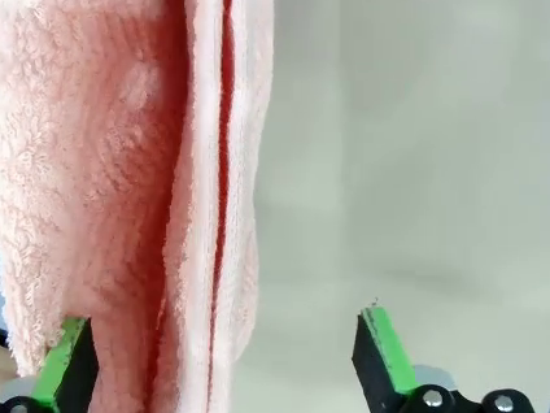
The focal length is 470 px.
The distance between the lens and the surface at x=330, y=275 is 19 inches.
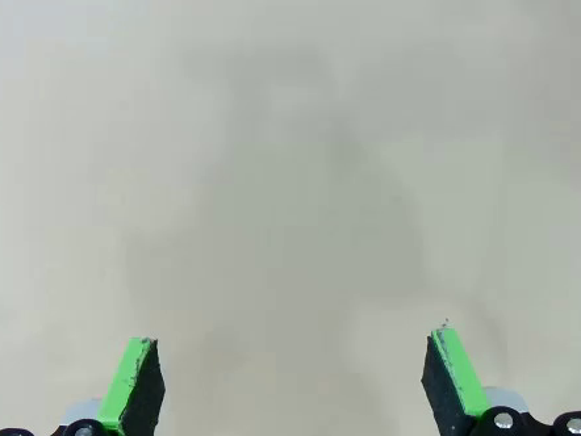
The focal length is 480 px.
The distance between the lens and the surface at x=241, y=389 is 10 inches.
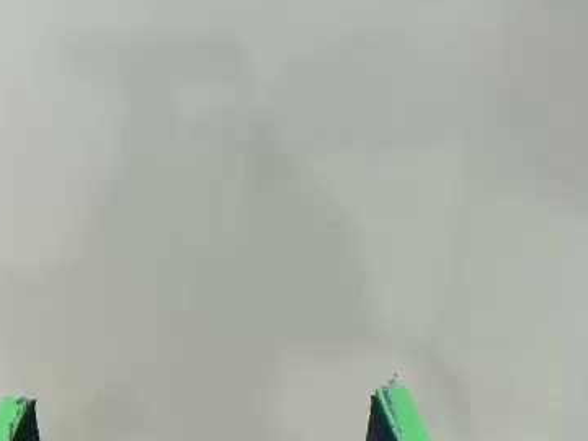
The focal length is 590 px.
The distance between the lens and the surface at x=203, y=438 is 9 inches.
